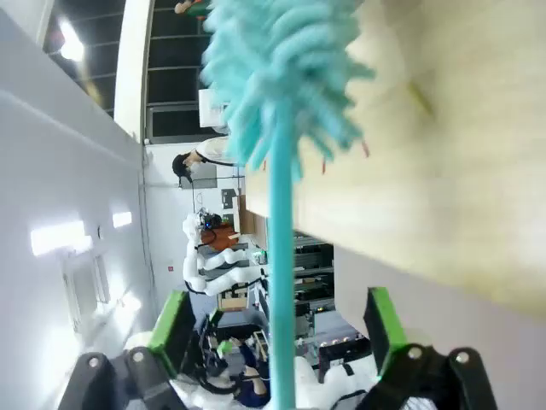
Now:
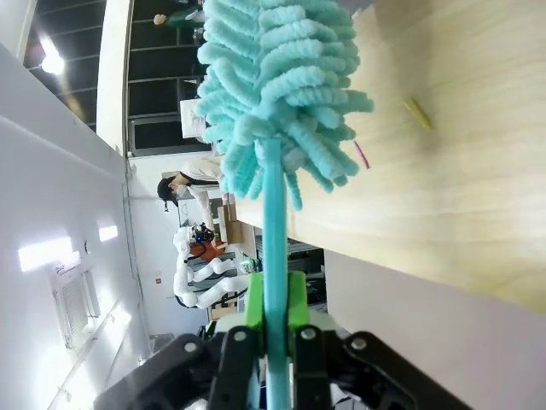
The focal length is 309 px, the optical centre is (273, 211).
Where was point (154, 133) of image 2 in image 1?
[172, 122]
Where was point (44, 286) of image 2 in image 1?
[55, 269]
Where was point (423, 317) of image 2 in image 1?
[429, 317]
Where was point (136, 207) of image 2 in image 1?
[151, 195]
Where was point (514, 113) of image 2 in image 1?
[517, 97]
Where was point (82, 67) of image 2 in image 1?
[102, 54]
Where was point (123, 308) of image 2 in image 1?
[133, 295]
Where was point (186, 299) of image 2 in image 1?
[195, 284]
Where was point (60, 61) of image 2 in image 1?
[79, 46]
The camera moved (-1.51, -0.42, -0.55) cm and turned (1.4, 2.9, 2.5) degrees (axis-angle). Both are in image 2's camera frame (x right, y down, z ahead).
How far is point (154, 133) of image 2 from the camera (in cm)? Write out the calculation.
Same point in image 1: (172, 122)
Lens distortion: too large to triangulate
Depth by eye ≈ 621.1 cm
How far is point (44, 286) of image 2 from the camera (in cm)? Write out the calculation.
Same point in image 1: (55, 269)
Lens distortion: too large to triangulate
Depth by eye ≈ 203.0 cm
